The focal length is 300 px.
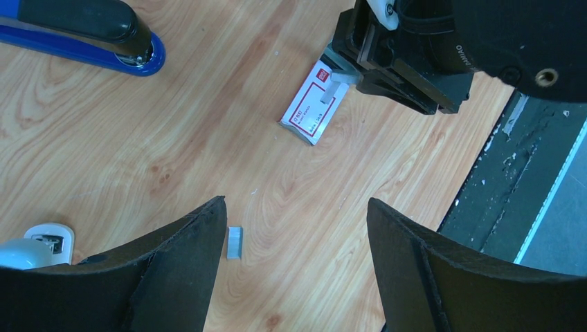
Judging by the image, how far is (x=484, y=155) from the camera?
0.35 m

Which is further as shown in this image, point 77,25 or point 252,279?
point 252,279

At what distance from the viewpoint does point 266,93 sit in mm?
269

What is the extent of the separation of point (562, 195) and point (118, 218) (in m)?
0.51

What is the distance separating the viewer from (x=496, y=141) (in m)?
0.35

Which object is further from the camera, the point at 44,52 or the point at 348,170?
the point at 348,170

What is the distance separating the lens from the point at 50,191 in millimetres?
225

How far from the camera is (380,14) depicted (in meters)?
0.14

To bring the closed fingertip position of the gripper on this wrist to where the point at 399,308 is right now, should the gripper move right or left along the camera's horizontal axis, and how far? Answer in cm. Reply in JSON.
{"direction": "right", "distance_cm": 3.6}

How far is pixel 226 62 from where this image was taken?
25.7 cm

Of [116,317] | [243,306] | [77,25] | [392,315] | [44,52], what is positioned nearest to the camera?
[116,317]

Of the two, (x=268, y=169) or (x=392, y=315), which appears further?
(x=268, y=169)

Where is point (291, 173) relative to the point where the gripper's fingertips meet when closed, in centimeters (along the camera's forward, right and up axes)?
(13.1, -0.5, 1.3)

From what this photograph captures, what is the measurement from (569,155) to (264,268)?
0.41 meters

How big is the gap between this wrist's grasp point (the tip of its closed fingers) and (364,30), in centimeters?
9.6

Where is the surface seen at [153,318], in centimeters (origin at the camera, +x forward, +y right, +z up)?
(7.4, -3.6, -3.7)

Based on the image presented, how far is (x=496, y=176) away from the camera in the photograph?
0.35m

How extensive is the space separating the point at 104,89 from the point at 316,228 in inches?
8.49

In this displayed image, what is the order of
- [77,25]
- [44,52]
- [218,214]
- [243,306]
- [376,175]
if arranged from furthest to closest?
1. [376,175]
2. [243,306]
3. [44,52]
4. [77,25]
5. [218,214]

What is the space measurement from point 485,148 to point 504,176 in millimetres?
43

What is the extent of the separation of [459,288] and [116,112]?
25.7 cm

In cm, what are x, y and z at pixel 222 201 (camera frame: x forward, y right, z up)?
(14.1, -3.6, -1.6)

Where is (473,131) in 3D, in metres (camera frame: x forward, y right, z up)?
(0.341, 0.200, 0.043)

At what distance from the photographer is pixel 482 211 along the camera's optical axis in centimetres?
34.8

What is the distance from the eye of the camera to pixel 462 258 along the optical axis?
0.08 metres

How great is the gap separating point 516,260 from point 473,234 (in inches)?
3.02

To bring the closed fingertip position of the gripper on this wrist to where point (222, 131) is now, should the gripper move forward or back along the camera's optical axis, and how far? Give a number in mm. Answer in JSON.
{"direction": "forward", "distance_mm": 110}
